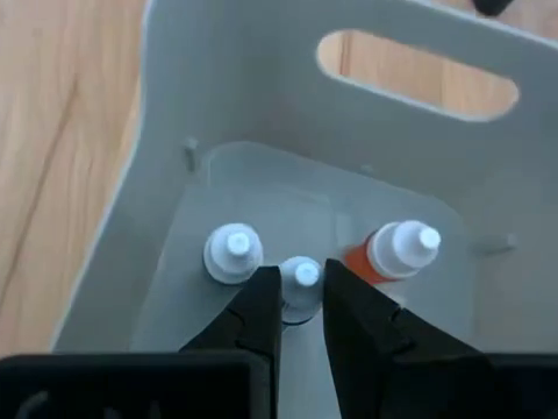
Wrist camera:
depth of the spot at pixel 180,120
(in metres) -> 0.112
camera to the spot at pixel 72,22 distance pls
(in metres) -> 0.154
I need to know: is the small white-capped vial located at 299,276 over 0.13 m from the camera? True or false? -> false
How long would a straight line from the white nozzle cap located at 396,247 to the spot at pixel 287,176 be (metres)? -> 0.055
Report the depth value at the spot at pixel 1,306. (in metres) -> 0.118
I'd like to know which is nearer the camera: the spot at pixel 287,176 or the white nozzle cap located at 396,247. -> white nozzle cap located at 396,247
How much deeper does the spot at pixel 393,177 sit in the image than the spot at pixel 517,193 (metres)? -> 0.022
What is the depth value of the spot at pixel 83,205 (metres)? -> 0.132
